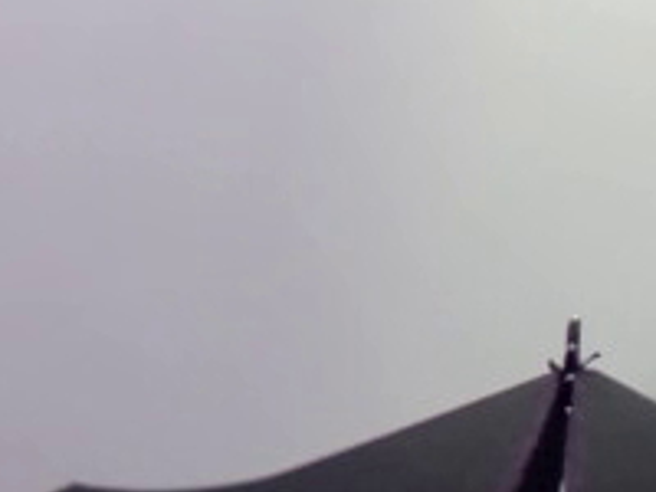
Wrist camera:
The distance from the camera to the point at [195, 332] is 783mm.
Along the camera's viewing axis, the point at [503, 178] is 798mm out.
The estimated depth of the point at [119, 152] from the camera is 799mm.
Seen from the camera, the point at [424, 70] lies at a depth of 808mm.
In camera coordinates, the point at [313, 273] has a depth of 790mm.
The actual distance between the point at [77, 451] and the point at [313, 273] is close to 333mm.
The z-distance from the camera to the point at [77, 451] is 771mm.
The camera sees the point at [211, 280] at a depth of 788mm.
